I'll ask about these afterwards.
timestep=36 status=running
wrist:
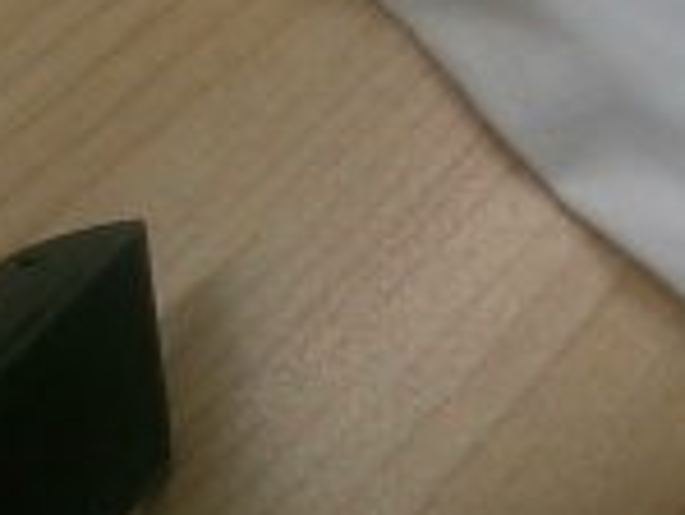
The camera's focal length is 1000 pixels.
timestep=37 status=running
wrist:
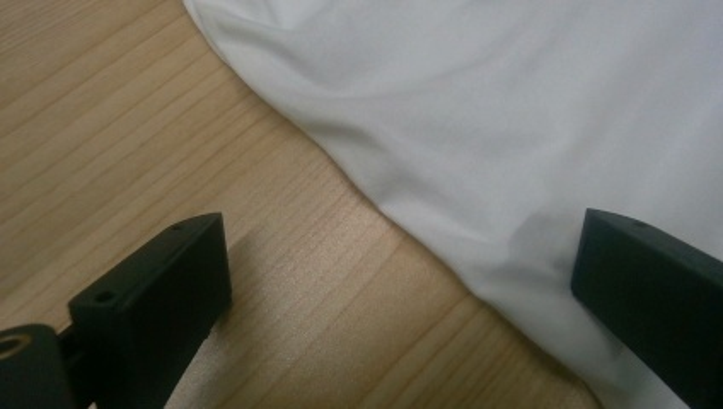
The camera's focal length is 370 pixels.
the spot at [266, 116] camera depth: 118 mm
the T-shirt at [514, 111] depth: 117 mm
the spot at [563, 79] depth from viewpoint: 121 mm
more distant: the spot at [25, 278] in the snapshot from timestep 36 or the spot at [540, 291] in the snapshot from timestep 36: the spot at [540, 291] in the snapshot from timestep 36
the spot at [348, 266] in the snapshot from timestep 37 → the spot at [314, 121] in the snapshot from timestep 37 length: 47 mm
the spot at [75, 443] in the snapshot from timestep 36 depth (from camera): 78 mm
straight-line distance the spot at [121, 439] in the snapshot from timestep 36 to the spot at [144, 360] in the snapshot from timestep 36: 7 mm
